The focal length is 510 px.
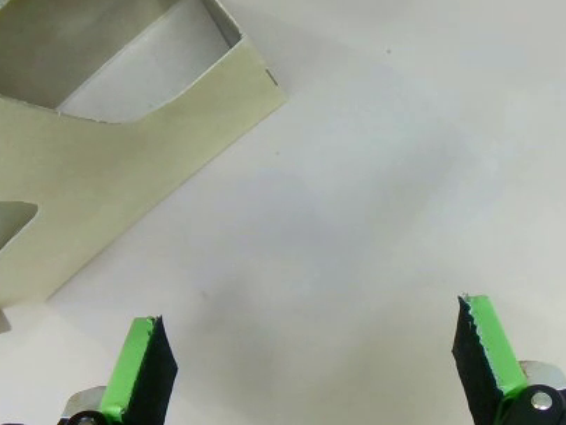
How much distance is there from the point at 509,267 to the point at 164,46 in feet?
0.699

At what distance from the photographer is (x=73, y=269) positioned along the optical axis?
25.8 centimetres

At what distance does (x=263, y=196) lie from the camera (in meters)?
0.250

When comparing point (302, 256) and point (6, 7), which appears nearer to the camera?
point (6, 7)

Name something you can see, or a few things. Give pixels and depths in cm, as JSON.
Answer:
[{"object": "carrier", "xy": [81, 137], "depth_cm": 16.2}]

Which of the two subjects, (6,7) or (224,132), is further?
(224,132)

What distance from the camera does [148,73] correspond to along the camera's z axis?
0.862ft

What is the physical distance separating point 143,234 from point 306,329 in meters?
0.098

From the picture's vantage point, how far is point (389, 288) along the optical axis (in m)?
0.238

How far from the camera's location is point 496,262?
22.9 centimetres

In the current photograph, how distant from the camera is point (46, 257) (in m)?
0.224

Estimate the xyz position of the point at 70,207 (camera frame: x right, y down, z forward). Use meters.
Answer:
(-0.089, -0.001, 0.199)

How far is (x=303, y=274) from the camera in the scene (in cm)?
24.6

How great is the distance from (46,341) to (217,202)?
13.5cm

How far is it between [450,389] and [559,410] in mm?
160

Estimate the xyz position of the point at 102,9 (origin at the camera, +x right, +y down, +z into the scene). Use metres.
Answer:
(-0.087, -0.095, 0.217)

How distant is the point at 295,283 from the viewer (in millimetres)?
246
